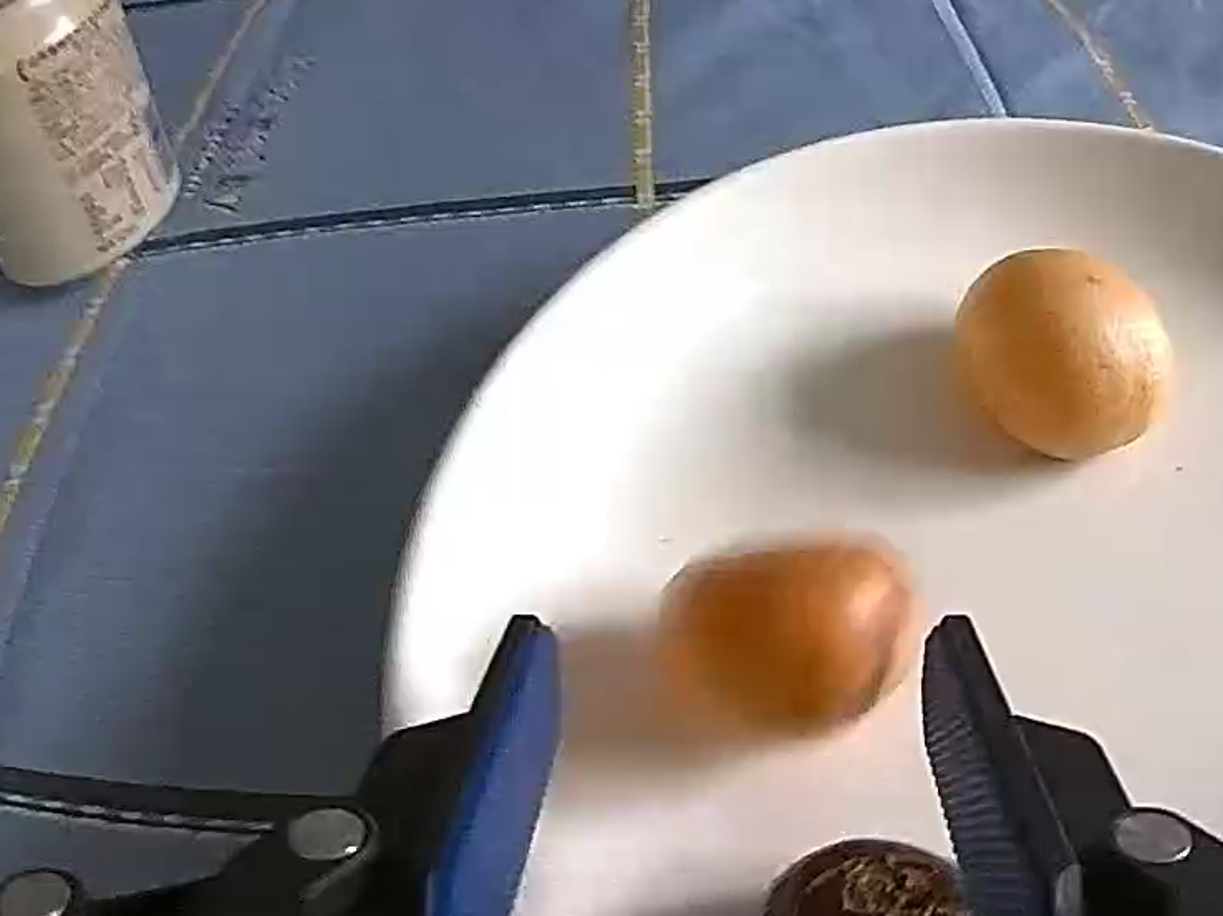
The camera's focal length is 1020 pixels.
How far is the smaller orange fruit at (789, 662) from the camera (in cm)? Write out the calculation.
Real span ≈ 2.8 cm
Endpoints: (776, 544), (798, 735)
Span in pixels = √((798 − 776)² + (735 − 544)²) = 192 px
Depth = focal length × real span ÷ span in pixels = 1020 × 2.8 ÷ 192 = 14.9 cm
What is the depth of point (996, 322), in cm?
19.0
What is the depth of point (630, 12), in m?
0.338
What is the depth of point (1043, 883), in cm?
7.3
